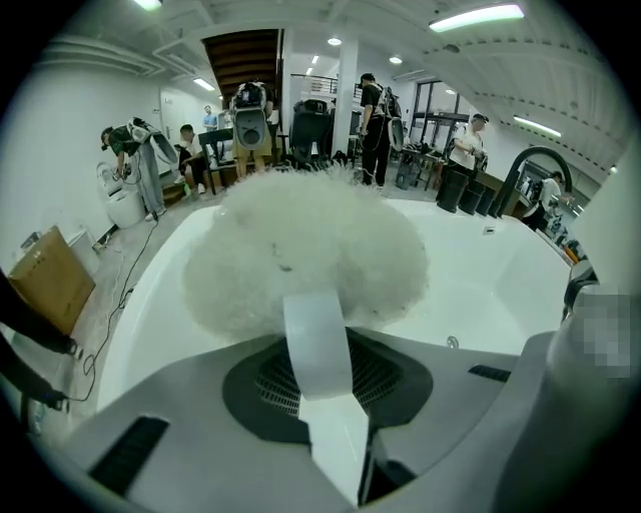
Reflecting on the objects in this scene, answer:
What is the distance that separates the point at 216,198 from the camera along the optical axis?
66.42 inches

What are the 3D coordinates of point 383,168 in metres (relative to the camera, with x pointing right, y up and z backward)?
(0.955, 1.382, -2.061)

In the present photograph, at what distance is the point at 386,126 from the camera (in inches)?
63.00

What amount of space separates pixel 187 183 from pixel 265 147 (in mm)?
1527

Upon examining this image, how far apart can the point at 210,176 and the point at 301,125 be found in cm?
135.5

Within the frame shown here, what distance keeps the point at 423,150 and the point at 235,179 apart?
3.358m

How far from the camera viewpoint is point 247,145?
1.296 meters

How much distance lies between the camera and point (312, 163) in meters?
1.764

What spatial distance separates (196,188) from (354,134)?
2.716 meters

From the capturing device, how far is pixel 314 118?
136.8 cm

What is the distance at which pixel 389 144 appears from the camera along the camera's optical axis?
177.0cm

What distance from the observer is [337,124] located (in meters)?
1.962

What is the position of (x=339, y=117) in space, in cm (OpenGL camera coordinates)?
(27.3, 218.2, -185.4)

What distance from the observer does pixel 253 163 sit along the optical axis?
5.226 feet

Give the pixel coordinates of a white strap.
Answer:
(315, 340)
